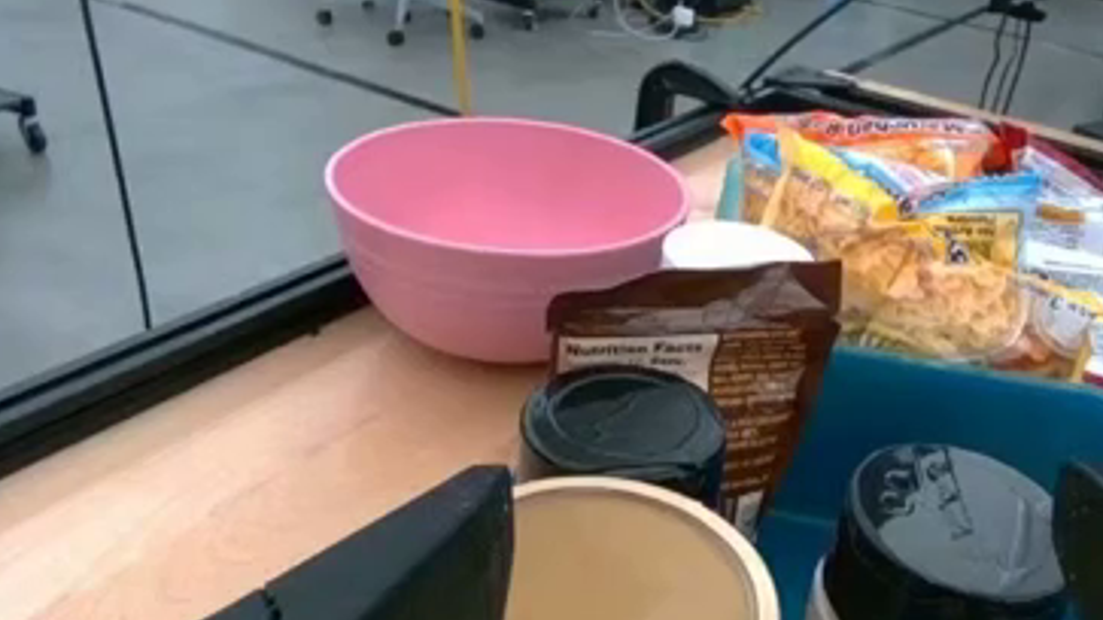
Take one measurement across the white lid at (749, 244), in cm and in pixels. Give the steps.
Physical span: about 4.1 cm
Edges: (663, 244), (797, 244)
Apparent span = 797 - 663 = 134 px
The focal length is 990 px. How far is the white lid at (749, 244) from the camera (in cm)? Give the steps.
Distance from the camera = focal length * physical span / apparent span = 990 * 4.1 / 134 = 30.3 cm
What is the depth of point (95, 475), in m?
0.329
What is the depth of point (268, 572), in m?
0.302
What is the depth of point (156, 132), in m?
2.935
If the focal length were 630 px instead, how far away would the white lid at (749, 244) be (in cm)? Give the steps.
Distance from the camera = focal length * physical span / apparent span = 630 * 4.1 / 134 = 19.3 cm
